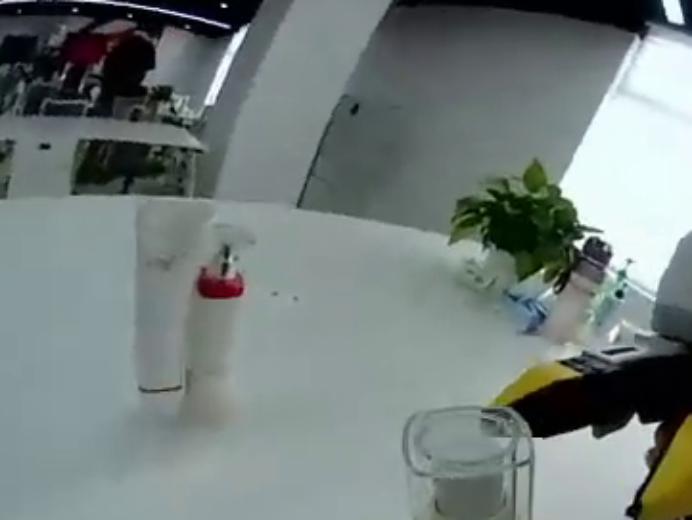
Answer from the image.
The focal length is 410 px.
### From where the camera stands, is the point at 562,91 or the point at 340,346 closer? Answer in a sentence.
Depth-wise, of the point at 562,91 and the point at 340,346, the nearer is the point at 340,346.

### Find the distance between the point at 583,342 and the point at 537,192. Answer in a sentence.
The distance from the point at 583,342 to the point at 537,192 is 43.3cm.

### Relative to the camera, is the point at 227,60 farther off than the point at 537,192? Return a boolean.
true

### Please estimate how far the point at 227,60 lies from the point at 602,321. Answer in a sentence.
A straight line from the point at 227,60 to the point at 602,321 would be 589.8cm long.

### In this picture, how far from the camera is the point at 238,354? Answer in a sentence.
The camera's distance to the point at 238,354 comes out to 45.4cm.

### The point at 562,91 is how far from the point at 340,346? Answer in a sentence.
The Euclidean distance from the point at 340,346 to the point at 562,91 measures 261.2cm.

